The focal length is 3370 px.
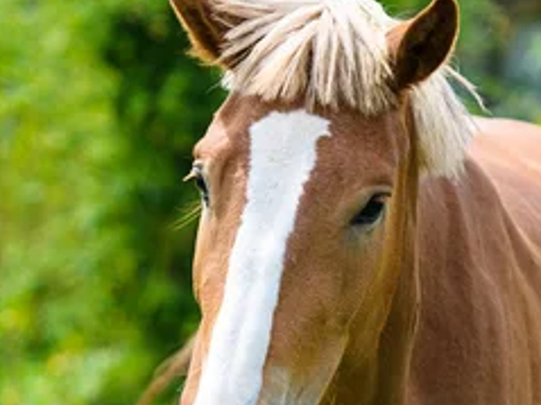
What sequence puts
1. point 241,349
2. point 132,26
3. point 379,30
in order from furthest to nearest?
point 132,26
point 379,30
point 241,349

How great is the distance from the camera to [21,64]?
60.6 feet

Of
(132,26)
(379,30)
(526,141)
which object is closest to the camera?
(379,30)

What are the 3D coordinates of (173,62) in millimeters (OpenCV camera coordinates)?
(-526, -759, 18309)

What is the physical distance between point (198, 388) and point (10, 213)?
13645mm

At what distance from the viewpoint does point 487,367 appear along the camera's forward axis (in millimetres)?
6583

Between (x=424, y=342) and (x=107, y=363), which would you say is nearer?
(x=424, y=342)

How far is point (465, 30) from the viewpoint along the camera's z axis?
19.4 metres

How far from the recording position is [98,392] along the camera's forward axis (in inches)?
740

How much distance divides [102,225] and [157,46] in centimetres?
120

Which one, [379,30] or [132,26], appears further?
[132,26]

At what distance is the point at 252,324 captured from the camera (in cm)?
518

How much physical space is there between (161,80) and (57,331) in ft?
5.88

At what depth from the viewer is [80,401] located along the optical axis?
18.7 m

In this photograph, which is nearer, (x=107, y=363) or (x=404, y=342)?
(x=404, y=342)

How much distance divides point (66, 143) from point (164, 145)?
0.65 metres

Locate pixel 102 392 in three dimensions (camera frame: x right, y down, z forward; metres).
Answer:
(-0.94, 1.06, 18.90)

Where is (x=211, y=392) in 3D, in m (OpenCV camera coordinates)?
(-0.09, 0.29, 5.08)

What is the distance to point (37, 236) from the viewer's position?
19546mm

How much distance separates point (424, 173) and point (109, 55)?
1207 cm

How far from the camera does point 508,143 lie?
9382 mm

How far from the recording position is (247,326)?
5.18 m

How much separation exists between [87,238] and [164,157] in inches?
41.7
